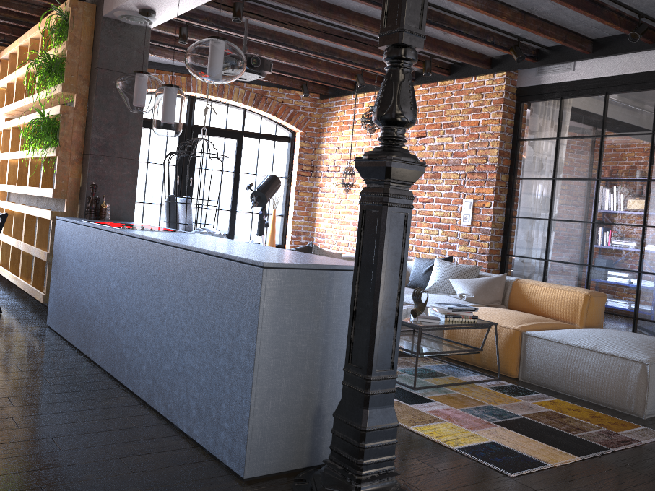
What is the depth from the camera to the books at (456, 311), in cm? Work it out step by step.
Edges: (432, 308), (476, 310)
Real size across the view ≈ 30.4 cm
Size in the image = √((476 - 432)² + (310 - 308)²) = 44 px
Focal length ≈ 640 px
Depth = focal length × real size / size in the image = 640 × 30.4 / 44 = 442.2 cm
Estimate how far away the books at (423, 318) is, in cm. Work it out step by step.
Edges: (409, 317), (440, 319)
Real size across the view ≈ 20.1 cm
Size in the image = √((440 - 409)² + (319 - 317)²) = 31 px
Depth = focal length × real size / size in the image = 640 × 20.1 / 31 = 415.0 cm
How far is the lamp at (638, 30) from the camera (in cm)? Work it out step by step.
Edges: (646, 23), (629, 41)
Real size across the view ≈ 18.1 cm
Size in the image = √((646 - 629)² + (41 - 23)²) = 25 px
Depth = focal length × real size / size in the image = 640 × 18.1 / 25 = 463.4 cm
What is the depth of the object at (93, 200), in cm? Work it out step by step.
Edges: (94, 182), (91, 219)
Real size across the view ≈ 28.5 cm
Size in the image = √((94 - 91)² + (219 - 182)²) = 37 px
Depth = focal length × real size / size in the image = 640 × 28.5 / 37 = 493.0 cm
